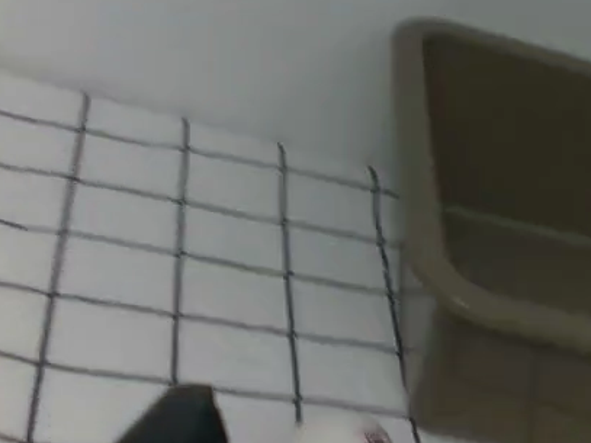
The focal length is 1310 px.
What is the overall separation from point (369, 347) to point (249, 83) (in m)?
0.154

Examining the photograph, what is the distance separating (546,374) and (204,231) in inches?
6.93

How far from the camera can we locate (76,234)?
1.827ft

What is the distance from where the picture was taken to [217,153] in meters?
0.636

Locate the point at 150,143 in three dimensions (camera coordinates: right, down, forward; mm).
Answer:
(-67, -37, 626)

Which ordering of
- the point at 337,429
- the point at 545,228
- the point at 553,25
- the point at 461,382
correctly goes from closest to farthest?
the point at 337,429 → the point at 461,382 → the point at 553,25 → the point at 545,228

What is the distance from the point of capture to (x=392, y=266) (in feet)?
1.988

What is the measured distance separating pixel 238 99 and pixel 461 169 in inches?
4.46

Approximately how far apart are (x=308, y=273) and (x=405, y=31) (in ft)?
0.394

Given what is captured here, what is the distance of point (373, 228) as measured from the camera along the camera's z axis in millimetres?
625

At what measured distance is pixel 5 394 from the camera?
0.475 m

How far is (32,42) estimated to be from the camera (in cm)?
62.2

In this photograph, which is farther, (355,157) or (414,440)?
(355,157)

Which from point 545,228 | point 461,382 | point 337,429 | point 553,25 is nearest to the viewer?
point 337,429

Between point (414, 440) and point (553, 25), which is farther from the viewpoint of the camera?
point (553, 25)

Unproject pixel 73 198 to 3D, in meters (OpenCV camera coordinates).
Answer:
(-0.094, -0.010, 0.574)

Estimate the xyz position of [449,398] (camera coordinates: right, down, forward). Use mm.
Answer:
(58, 67, 498)

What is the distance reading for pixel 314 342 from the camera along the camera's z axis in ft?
1.789

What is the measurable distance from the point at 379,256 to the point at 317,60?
98 mm

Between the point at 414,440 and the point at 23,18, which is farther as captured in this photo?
the point at 23,18

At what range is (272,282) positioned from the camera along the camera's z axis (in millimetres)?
569

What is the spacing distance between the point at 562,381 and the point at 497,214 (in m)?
0.182

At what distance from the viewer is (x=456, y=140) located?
628 mm
